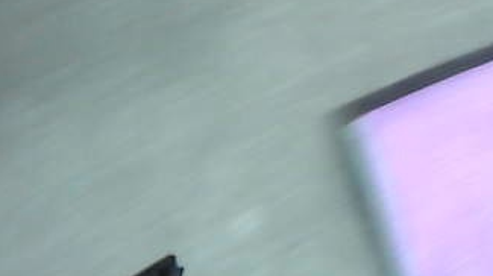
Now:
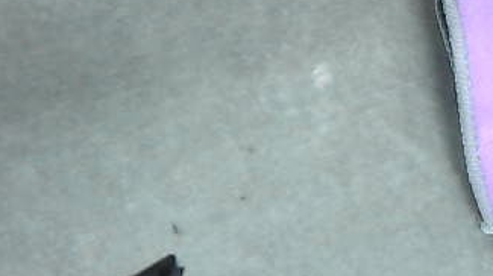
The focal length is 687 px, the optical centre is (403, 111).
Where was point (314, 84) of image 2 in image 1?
[239, 233]
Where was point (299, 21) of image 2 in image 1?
[216, 175]
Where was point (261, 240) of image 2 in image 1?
out of view
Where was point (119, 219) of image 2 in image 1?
out of view
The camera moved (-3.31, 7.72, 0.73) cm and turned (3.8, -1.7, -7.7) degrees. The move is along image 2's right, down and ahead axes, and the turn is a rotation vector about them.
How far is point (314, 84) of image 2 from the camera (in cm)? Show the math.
In image 1: (239, 233)
Lens distortion: small
Corrected for the turn = (239, 233) rotated by (-3.8, 1.7, 7.7) degrees = (240, 257)
Shift in y = 257 − 84 = 173 px
Pixels from centre = 257 − 111 = 146 px
Depth = (focal length × move down − pixels from centre × move ahead) / shift = (687 × 7.72 − 146 × 0.73) / 173 = (5303.64 − 106.58) / 173 = 5197.06 / 173 = 30.0 cm
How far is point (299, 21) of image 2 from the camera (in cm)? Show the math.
In image 1: (216, 175)
Lens distortion: small
Corrected for the turn = (216, 175) rotated by (-3.8, 1.7, 7.7) degrees = (227, 196)
Shift in y = 196 − 21 = 175 px
Pixels from centre = 196 − 111 = 85 px
Depth = (focal length × move down − pixels from centre × move ahead) / shift = (687 × 7.72 − 85 × 0.73) / 175 = (5303.64 − 62.05) / 175 = 5241.59 / 175 = 30.0 cm
